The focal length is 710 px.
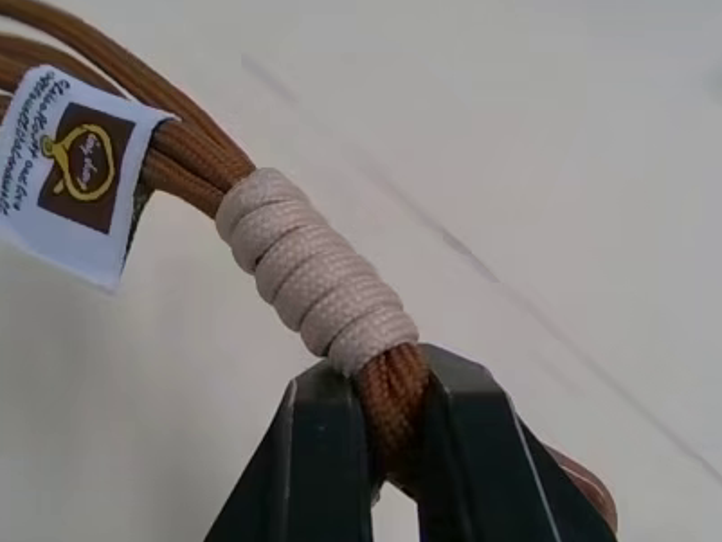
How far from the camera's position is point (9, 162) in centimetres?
11.9

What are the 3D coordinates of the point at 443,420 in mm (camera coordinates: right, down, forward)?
(9, 16, 74)

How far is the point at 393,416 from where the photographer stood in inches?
3.26

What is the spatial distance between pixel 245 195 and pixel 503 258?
16.3cm

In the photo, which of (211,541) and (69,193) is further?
(69,193)

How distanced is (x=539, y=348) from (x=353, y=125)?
4.49 inches

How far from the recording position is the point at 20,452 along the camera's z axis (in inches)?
6.87

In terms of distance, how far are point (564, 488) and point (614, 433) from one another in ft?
0.513

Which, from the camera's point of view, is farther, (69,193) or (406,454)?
(69,193)

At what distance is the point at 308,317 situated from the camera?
0.092 m

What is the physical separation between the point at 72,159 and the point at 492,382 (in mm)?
76

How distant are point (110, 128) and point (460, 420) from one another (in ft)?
0.242

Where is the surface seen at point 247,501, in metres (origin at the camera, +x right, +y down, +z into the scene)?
(-0.011, 0.022, 0.068)

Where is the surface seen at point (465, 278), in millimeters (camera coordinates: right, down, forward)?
(35, 3, 242)

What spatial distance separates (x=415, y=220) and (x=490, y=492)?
19.4 centimetres

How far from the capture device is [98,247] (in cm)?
11.6

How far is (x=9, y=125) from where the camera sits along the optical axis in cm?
11.8

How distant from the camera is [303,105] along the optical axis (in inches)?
11.13

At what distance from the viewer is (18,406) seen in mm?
181

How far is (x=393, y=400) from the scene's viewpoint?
83 mm
